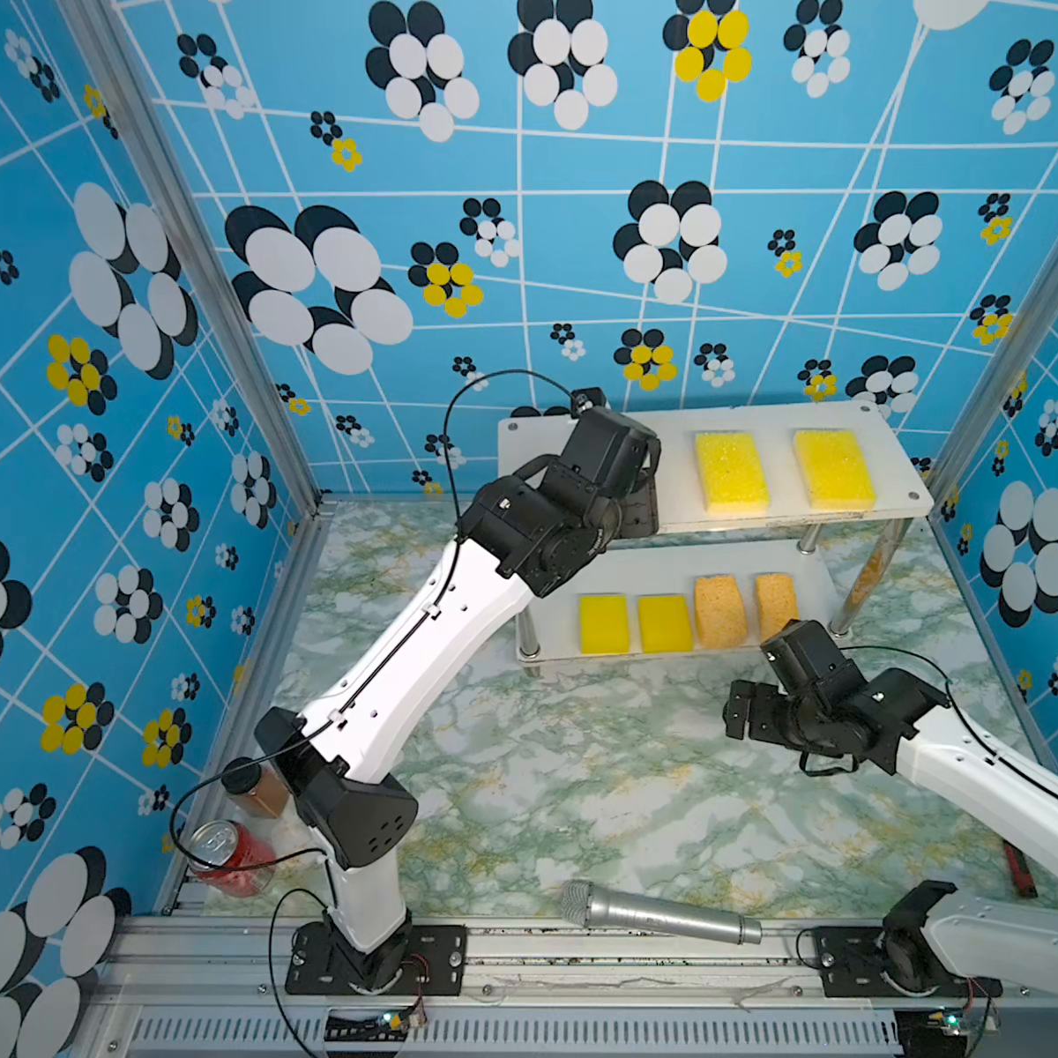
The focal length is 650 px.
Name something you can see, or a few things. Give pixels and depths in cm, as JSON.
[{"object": "yellow sponge", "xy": [602, 619], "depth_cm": 97.2}]
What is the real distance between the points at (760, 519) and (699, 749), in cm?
36.8
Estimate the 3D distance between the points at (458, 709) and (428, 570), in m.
0.277
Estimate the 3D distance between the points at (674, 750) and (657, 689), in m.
0.097
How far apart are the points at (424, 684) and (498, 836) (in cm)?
47.6
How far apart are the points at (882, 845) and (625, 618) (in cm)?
44.8
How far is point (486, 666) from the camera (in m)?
1.009
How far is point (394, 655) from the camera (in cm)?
45.3
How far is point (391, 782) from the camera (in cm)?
50.1
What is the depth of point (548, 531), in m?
0.463
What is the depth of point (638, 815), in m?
0.863
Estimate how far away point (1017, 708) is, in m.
1.007
